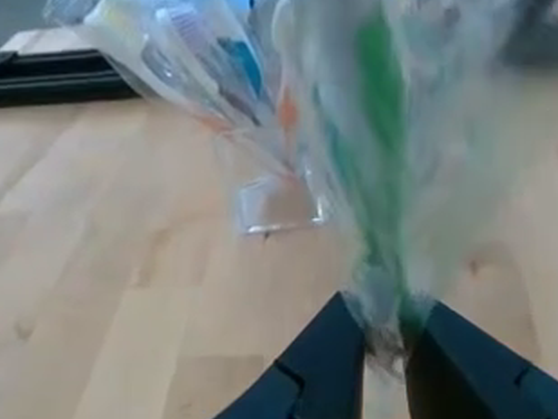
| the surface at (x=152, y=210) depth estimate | 41.7 centimetres. |
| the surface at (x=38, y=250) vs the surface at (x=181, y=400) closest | The surface at (x=181, y=400). |
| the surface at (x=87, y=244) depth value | 40.0 centimetres. |
